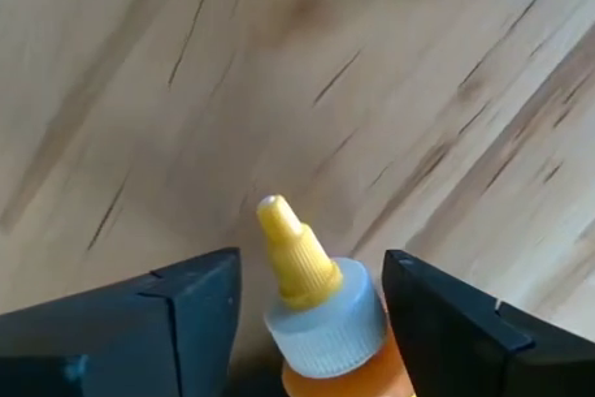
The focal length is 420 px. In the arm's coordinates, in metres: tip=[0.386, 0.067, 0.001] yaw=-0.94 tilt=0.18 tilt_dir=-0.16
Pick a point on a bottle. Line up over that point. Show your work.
Bottle: at (346, 383)
Going straight down, the gripper lands at: (318, 265)
Error right in the picture ≈ 0.003 m
Error up in the picture ≈ -0.022 m
Picture right, in the arm's axes = (cos(yaw), sin(yaw)) = (cos(-0.94), sin(-0.94)) = (0.590, -0.808)
Picture up, in the arm's axes = (-sin(yaw), cos(yaw)) = (0.808, 0.590)
Move = error right × picture right + error up × picture up = 0.003 × (0.590, -0.808) + (-0.022) × (0.808, 0.590) = (-0.016, -0.015) m
Target = tip + move = (0.386, 0.067) + (-0.016, -0.015) = (0.370, 0.052) m
Distance to move = √((-0.016)² + (-0.015)²) = 0.022 m
Lined up already (within 0.02 m)? 0.022 ≥ 0.02, so no
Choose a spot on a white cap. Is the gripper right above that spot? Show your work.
White cap: at (329, 336)
Going straight down, the gripper lands at: (318, 265)
Error right in the picture ≈ -0.002 m
Error up in the picture ≈ -0.010 m
Picture right, in the arm's axes = (cos(yaw), sin(yaw)) = (cos(-0.94), sin(-0.94)) = (0.590, -0.808)
Picture up, in the arm's axes = (-sin(yaw), cos(yaw)) = (0.808, 0.590)
Move = error right × picture right + error up × picture up = -0.002 × (0.590, -0.808) + (-0.010) × (0.808, 0.590) = (-0.009, -0.004) m
Target = tip + move = (0.386, 0.067) + (-0.009, -0.004) = (0.377, 0.063) m
Distance to move = √((-0.009)² + (-0.004)²) = 0.010 m
Lined up (within 0.02 m)? 0.010 < 0.02, so yes
